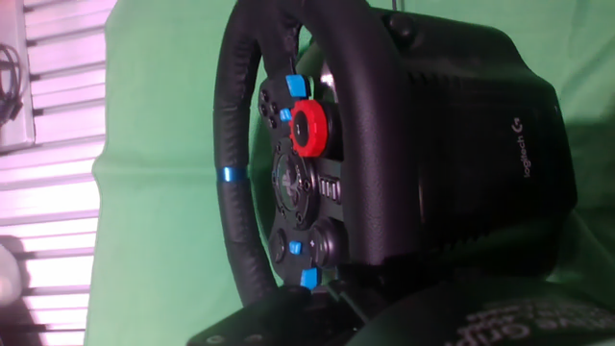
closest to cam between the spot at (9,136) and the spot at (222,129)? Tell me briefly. Pretty sure it's the spot at (222,129).
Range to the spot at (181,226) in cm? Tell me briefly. Looks like 50.2 centimeters.
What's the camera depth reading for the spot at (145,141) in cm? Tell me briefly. The camera is 51.6 centimeters from the spot at (145,141).
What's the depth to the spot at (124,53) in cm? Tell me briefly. 52.7 centimeters, roughly.
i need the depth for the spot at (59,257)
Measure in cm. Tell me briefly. 54.1 centimeters, roughly.
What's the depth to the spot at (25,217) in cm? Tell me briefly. It's roughly 55.4 centimeters from the lens.
